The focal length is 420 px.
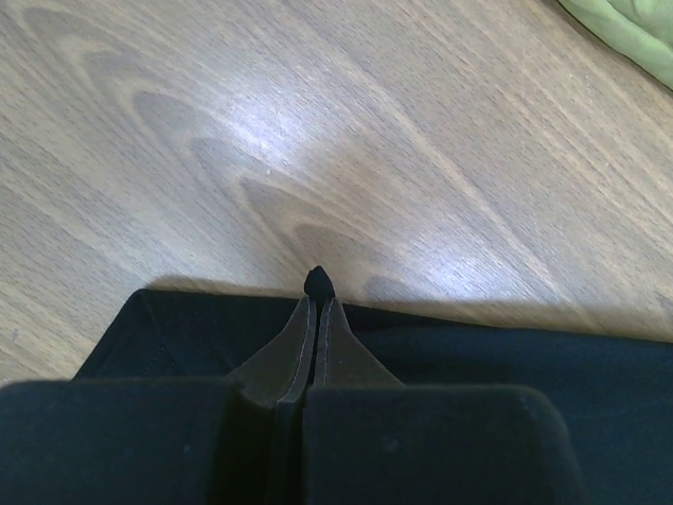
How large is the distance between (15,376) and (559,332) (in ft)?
0.75

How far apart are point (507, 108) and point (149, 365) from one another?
0.18 metres

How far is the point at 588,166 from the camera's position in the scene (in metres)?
0.17

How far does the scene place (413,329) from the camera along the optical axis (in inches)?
6.72

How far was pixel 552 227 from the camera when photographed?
0.557 feet

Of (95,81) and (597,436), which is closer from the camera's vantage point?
(95,81)

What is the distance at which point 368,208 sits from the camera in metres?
0.17

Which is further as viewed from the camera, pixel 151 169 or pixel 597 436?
pixel 597 436

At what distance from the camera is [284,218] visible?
16.4cm

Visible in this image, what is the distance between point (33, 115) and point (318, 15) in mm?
111

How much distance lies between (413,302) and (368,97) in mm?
84

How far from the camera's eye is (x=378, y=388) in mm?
34

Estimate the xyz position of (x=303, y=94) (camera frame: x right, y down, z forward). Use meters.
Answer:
(-0.012, -0.059, 0.157)

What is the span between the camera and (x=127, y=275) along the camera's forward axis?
0.16m

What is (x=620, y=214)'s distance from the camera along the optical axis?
0.559ft

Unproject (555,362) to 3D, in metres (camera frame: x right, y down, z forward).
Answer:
(0.094, 0.047, 0.174)

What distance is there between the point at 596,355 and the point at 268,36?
18.5 centimetres

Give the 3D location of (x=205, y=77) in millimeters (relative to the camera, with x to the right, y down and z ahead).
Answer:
(-49, -65, 154)

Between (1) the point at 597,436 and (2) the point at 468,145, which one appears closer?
(2) the point at 468,145

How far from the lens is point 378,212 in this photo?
0.17 meters

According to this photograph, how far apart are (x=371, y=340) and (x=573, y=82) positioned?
0.13 m
